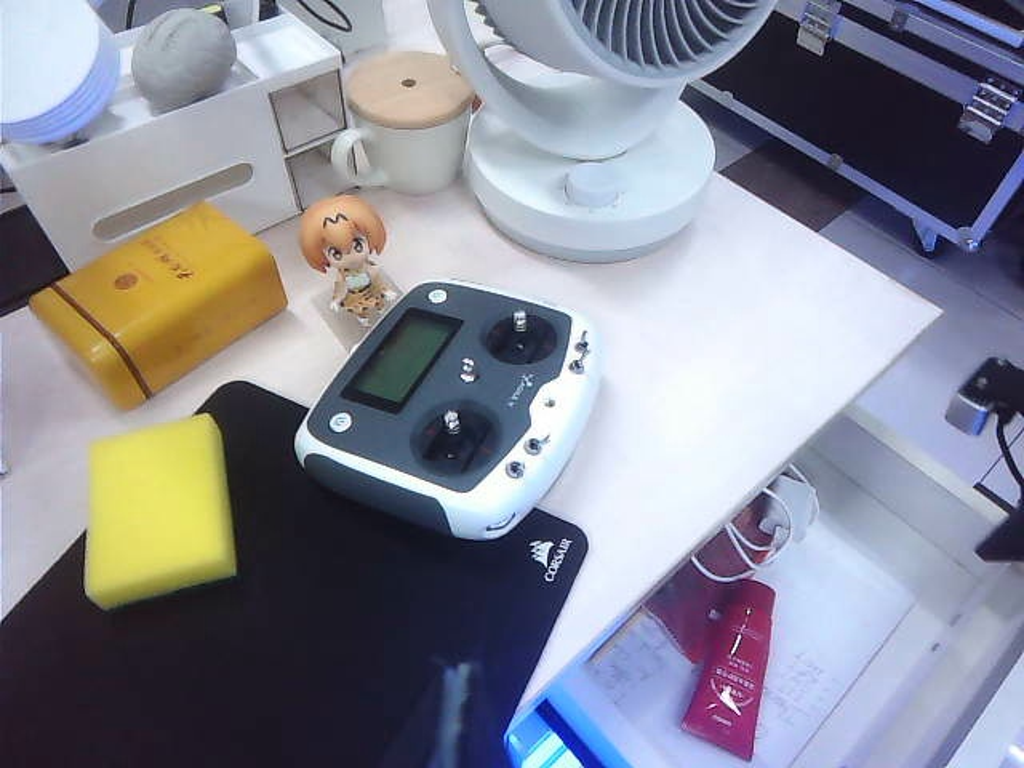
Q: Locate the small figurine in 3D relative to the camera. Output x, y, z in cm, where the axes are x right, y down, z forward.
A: (-11.6, -8.7, 48.3)
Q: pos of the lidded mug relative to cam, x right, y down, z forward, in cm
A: (-9.8, -21.3, 57.1)
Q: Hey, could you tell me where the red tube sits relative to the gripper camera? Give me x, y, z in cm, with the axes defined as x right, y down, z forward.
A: (15.2, 20.9, 54.0)
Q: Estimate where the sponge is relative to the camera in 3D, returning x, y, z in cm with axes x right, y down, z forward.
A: (-20.6, 6.9, 40.6)
